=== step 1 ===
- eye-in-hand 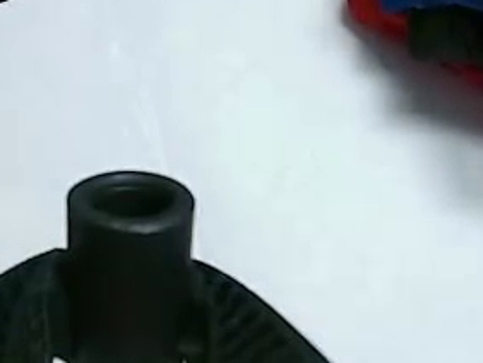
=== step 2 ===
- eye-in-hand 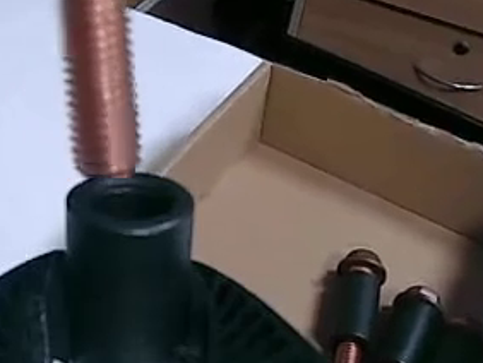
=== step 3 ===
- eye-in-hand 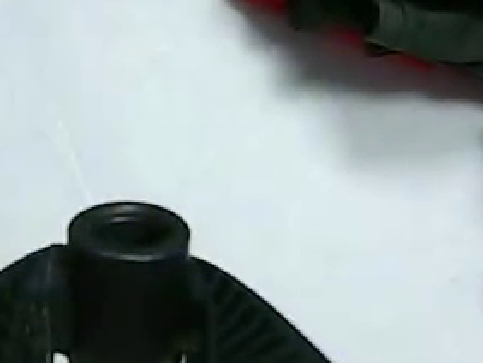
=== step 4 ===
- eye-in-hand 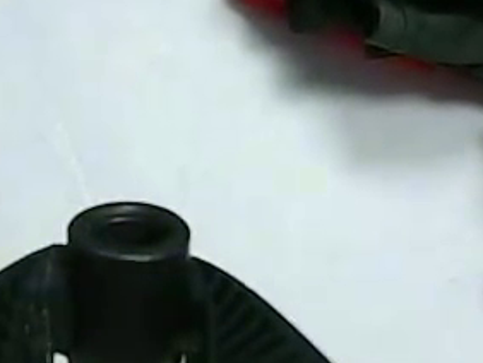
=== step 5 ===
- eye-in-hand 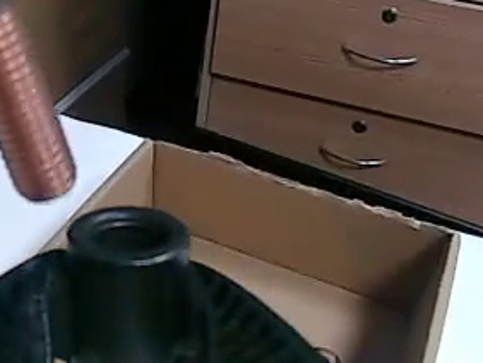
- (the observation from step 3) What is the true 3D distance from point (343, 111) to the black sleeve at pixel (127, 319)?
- Around 282 millimetres.
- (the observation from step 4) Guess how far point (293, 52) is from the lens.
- Around 410 millimetres.
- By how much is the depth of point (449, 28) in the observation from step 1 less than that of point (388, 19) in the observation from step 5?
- 767 millimetres.
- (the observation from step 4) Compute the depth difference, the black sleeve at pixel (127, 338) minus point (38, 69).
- Around -293 millimetres.
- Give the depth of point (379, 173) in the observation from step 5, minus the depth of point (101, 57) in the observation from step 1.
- 869 millimetres.
